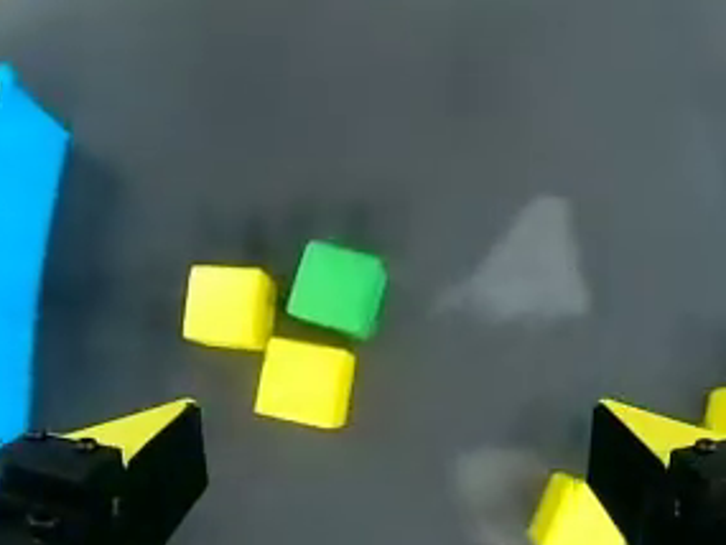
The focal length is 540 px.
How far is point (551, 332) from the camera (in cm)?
22.0
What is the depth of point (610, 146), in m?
0.25
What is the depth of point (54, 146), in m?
0.24
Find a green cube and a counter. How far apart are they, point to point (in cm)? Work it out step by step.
Green cube: pixel (340, 291), depth ≈ 20.0 cm
Counter: pixel (480, 90), depth ≈ 25.9 cm
Gap across the image ≈ 10.9 cm
Depth gap = 25.9 - 20.0 = 5.9 cm
Total distance = sqrt(gap across the image^2 + depth gap^2) = sqrt(10.9^2 + 5.9^2) = 12.4 cm
